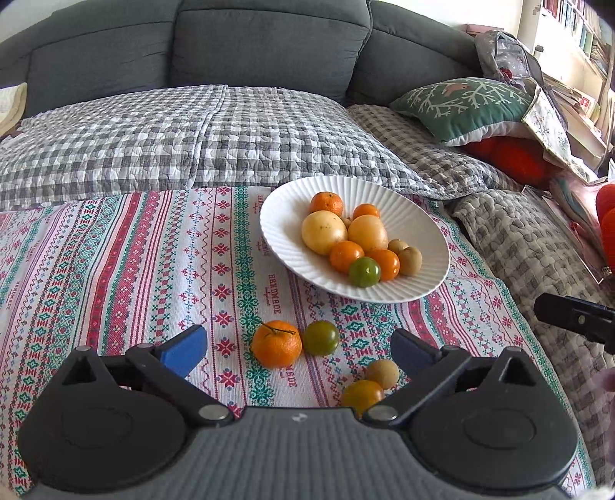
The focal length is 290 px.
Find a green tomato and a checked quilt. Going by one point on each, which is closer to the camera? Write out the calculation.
Green tomato: at (321, 337), depth ≈ 22.0 cm
Checked quilt: at (185, 135), depth ≈ 36.7 cm
Comparison: 22.0 < 36.7
Closer to the camera: green tomato
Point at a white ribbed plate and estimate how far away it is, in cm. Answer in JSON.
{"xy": [285, 231], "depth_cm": 29.7}
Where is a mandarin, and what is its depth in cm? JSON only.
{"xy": [277, 344], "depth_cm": 20.4}
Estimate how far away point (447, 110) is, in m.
0.476
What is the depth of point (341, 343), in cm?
24.4
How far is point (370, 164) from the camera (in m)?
0.414
